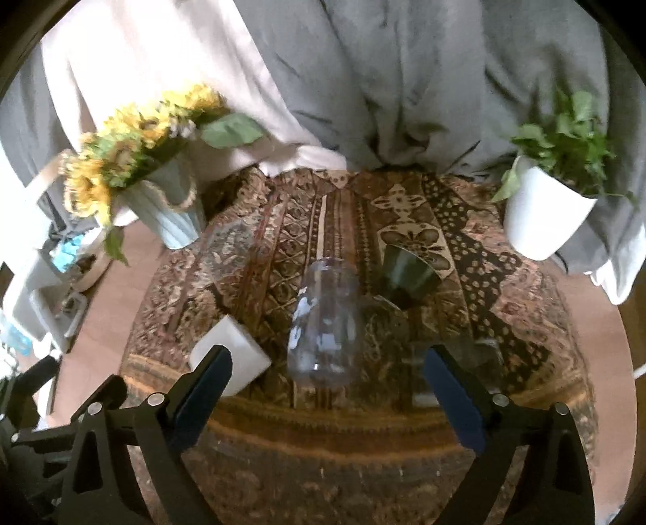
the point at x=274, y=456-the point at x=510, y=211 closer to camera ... the point at x=274, y=456
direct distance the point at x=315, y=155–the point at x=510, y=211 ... 35.2 centimeters
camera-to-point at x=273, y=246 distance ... 36.7 centimeters
